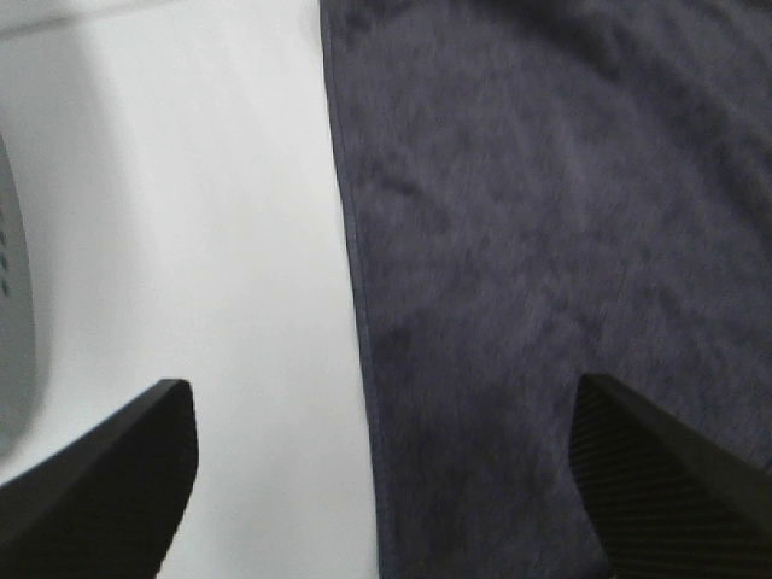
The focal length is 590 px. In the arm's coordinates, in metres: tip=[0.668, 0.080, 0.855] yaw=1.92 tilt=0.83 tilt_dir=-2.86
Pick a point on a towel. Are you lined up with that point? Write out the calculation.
Towel: at (543, 241)
Spot straight below the gripper: (352, 489)
Offset right in the image ~ 0.090 m
Offset up in the image ~ 0.114 m
Image right, in the arm's axes = (cos(yaw), sin(yaw)) = (cos(1.92), sin(1.92)) = (-0.342, 0.940)
Image up, in the arm's axes = (-sin(yaw), cos(yaw)) = (-0.940, -0.342)
Move = offset right * image right + offset up * image up = 0.090 * (-0.342, 0.940) + 0.114 * (-0.940, -0.342) = (-0.138, 0.046) m
Target = tip + move = (0.668, 0.080) + (-0.138, 0.046) = (0.530, 0.126) m
Distance to move = sqrt((-0.138)**2 + 0.046**2) = 0.145 m
Lined up (within 0.02 m)? 0.145 >= 0.02, so no
